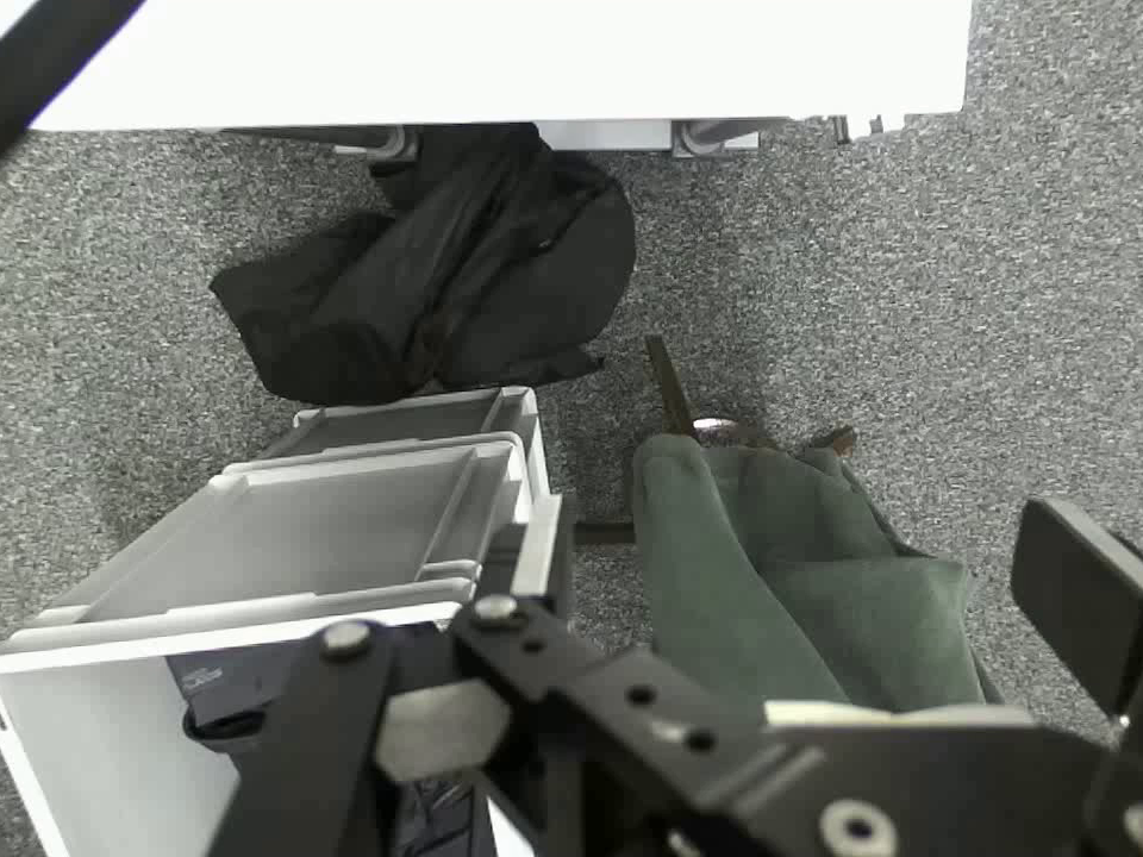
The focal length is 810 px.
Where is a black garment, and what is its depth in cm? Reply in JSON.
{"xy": [441, 280], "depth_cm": 109.0}
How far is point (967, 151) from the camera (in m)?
1.268
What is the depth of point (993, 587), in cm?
149.7
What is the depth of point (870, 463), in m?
1.413
